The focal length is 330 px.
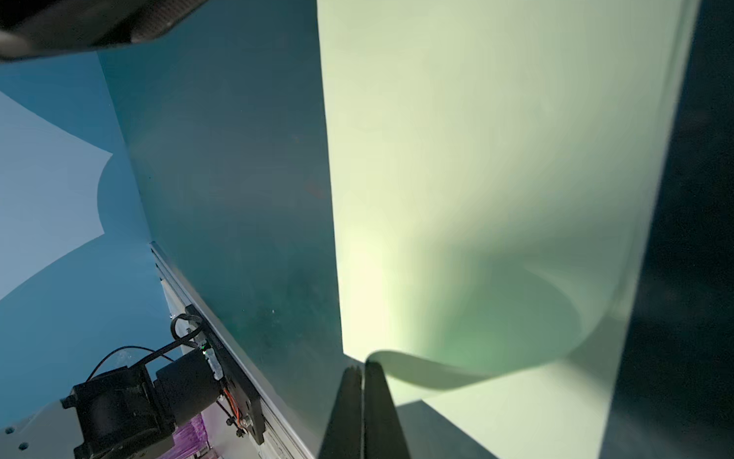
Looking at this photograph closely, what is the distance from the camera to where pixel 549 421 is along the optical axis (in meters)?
0.103

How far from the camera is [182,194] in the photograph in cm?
32.3

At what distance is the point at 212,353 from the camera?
0.393m

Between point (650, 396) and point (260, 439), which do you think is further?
point (260, 439)

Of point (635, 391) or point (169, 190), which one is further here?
point (169, 190)

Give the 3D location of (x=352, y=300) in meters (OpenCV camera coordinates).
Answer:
(-0.007, 0.030, 0.157)

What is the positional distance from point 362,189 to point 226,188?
14.7cm

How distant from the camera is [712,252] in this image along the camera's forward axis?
6.4 centimetres

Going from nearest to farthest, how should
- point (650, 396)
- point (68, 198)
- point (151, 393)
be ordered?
1. point (650, 396)
2. point (151, 393)
3. point (68, 198)

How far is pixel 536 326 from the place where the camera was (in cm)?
9.5

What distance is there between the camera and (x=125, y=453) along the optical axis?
31.6cm

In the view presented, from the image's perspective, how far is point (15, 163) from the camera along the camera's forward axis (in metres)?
0.436

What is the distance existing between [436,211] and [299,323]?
0.140 meters

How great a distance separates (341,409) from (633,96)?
0.278 ft

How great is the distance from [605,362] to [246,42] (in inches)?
6.96

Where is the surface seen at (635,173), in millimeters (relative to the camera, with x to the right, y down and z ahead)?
(53, -11, 67)

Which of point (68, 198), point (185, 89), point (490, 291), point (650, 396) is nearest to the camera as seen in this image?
point (650, 396)

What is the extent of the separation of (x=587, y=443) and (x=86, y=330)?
0.735 m

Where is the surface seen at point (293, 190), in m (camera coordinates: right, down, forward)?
(-0.037, -0.019, 0.165)

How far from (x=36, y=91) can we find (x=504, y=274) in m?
0.625

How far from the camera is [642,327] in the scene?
0.252ft

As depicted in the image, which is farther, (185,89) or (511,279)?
(185,89)

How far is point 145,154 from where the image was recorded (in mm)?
403
